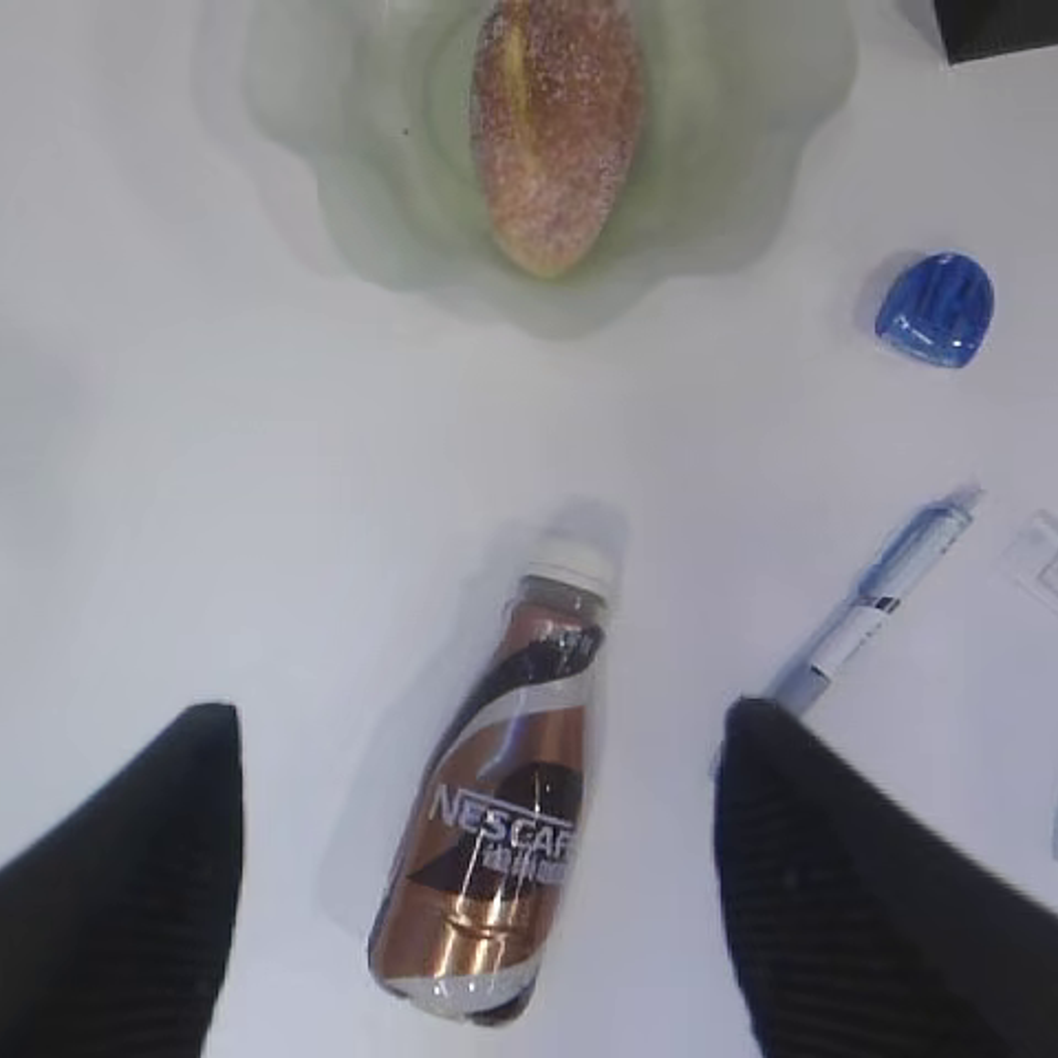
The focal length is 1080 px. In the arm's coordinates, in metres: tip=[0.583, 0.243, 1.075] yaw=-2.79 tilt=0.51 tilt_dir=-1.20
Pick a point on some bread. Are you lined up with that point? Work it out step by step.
Bread: pixel (558, 67)
Going straight down, the gripper lands at: (476, 689)
Error right in the picture ≈ 0.027 m
Error up in the picture ≈ 0.214 m
Picture right, in the arm's axes = (cos(yaw), sin(yaw)) = (cos(-2.79), sin(-2.79)) = (-0.939, -0.344)
Picture up, in the arm's axes = (-sin(yaw), cos(yaw)) = (0.344, -0.939)
Move = error right * picture right + error up * picture up = 0.027 * (-0.939, -0.344) + 0.214 * (0.344, -0.939) = (0.048, -0.210) m
Goal = tip + move = (0.583, 0.243) + (0.048, -0.210) = (0.631, 0.033) m
Length of the move = sqrt(0.048^2 + (-0.210)^2) = 0.215 m
Lined up (within 0.02 m)? 0.215 >= 0.02, so no
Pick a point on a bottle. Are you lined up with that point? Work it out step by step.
Bottle: pixel (466, 915)
Going straight down, the gripper lands at: (476, 689)
Error right in the picture ≈ -0.003 m
Error up in the picture ≈ -0.070 m
Picture right, in the arm's axes = (cos(yaw), sin(yaw)) = (cos(-2.79), sin(-2.79)) = (-0.939, -0.344)
Picture up, in the arm's axes = (-sin(yaw), cos(yaw)) = (0.344, -0.939)
Move = error right * picture right + error up * picture up = -0.003 * (-0.939, -0.344) + (-0.070) * (0.344, -0.939) = (-0.021, 0.067) m
Goal = tip + move = (0.583, 0.243) + (-0.021, 0.067) = (0.562, 0.310) m
Length of the move = sqrt((-0.021)^2 + 0.067^2) = 0.070 m
Lined up (within 0.02 m)? 0.070 >= 0.02, so no
